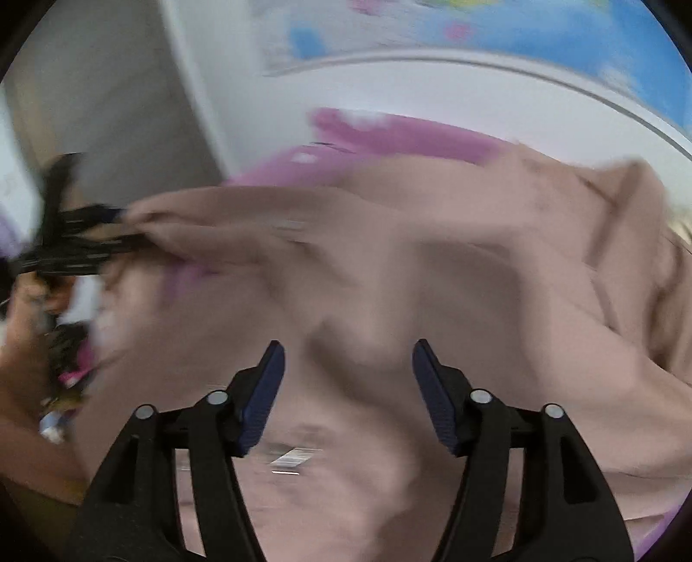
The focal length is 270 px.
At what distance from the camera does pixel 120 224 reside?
23.3 centimetres

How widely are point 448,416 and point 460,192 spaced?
227 mm

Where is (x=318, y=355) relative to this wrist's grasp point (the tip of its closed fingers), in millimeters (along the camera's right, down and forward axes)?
(-22, 19, 60)

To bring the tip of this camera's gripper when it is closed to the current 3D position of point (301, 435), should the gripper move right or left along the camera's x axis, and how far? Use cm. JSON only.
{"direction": "left", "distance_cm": 3.2}

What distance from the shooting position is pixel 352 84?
1.220ft

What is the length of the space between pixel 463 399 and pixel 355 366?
108 millimetres

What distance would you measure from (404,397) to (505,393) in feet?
0.228

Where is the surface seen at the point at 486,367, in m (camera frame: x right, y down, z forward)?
(0.094, 0.060, 0.157)

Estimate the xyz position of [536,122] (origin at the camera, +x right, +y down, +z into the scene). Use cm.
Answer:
(21.6, -17.9, 20.8)

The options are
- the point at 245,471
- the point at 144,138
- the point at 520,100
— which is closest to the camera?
the point at 245,471

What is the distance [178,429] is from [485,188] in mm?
293

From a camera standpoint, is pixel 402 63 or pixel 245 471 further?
pixel 402 63

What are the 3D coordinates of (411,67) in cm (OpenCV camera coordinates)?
(8.9, -29.4, 27.6)

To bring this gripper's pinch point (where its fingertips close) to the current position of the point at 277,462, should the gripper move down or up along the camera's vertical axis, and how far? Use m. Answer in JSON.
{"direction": "down", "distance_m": 0.085}

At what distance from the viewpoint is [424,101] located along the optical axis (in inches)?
12.03

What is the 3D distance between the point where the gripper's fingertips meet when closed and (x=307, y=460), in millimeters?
86

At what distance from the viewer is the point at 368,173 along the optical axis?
291mm

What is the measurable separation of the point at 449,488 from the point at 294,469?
0.323ft

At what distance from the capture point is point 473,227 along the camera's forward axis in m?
0.221

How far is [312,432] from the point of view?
0.155m

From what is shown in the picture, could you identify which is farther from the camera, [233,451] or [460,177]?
[460,177]

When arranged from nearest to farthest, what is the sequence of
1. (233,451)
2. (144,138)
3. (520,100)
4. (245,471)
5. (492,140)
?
1. (233,451)
2. (245,471)
3. (520,100)
4. (492,140)
5. (144,138)

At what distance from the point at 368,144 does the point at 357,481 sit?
0.456 meters

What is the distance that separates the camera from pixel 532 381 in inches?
5.56

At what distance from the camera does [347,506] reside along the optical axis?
0.388ft

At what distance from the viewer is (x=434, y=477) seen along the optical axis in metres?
0.122

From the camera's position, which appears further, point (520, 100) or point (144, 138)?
point (144, 138)
